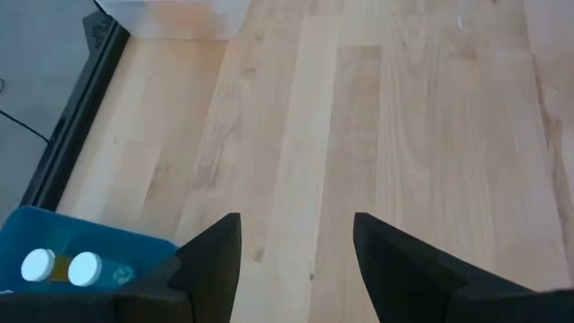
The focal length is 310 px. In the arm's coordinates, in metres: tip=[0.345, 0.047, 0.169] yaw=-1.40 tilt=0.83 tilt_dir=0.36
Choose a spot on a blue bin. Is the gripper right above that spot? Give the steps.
Blue bin: at (16, 250)
Going straight down, the gripper lands at: (326, 286)
Error right in the image ≈ -0.277 m
Error up in the image ≈ 0.032 m
Image right, in the arm's axes = (cos(yaw), sin(yaw)) = (cos(-1.40), sin(-1.40)) = (0.170, -0.985)
Image up, in the arm's axes = (-sin(yaw), cos(yaw)) = (0.985, 0.170)
Move = error right · image right + error up · image up = -0.277 · (0.170, -0.985) + 0.032 · (0.985, 0.170) = (-0.016, 0.278) m
New position = tip + move = (0.345, 0.047) + (-0.016, 0.278) = (0.329, 0.325) m
Length of the move = √((-0.016)² + 0.278²) = 0.278 m
Lined up (within 0.02 m)? 0.278 ≥ 0.02, so no
